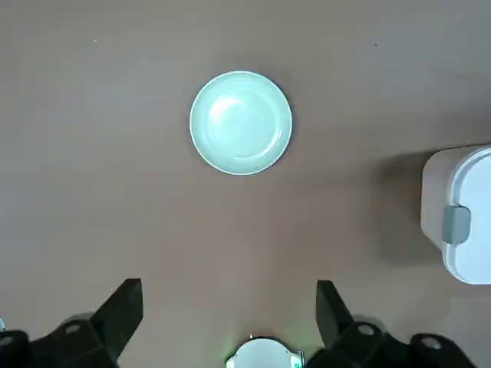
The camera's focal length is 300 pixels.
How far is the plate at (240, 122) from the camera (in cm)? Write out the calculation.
Real size ≈ 20.1 cm
Edge pixels: (240, 70), (240, 175)
Size in the image = 175 - 70 = 105 px
Depth = focal length * real size / size in the image = 300 * 20.1 / 105 = 57.4 cm
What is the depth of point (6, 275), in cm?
72.8
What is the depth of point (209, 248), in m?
0.679
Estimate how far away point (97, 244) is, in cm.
69.2
